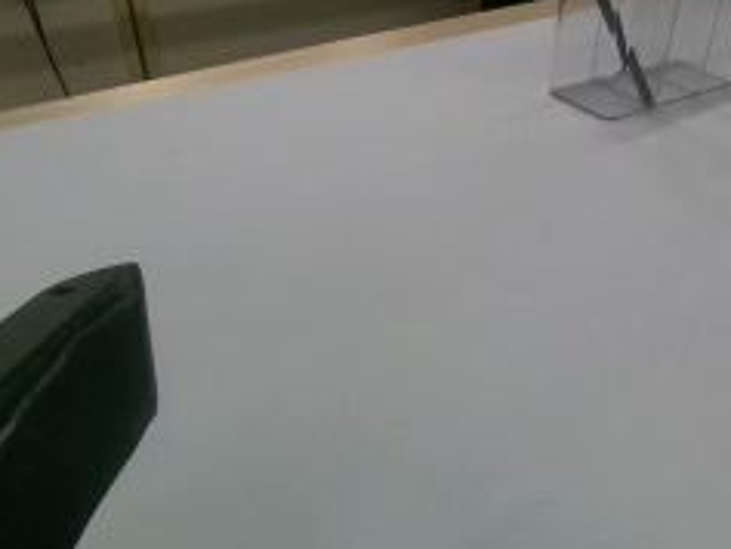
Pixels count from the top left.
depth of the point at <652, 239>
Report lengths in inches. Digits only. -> 12.0
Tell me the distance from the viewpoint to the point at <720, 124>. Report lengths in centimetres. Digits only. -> 40.1
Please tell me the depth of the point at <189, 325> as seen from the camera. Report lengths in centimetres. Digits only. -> 26.7
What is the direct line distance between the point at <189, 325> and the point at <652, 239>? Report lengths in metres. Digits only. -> 0.209
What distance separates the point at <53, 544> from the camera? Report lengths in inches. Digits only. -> 2.7
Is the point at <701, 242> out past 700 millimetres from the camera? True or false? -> false
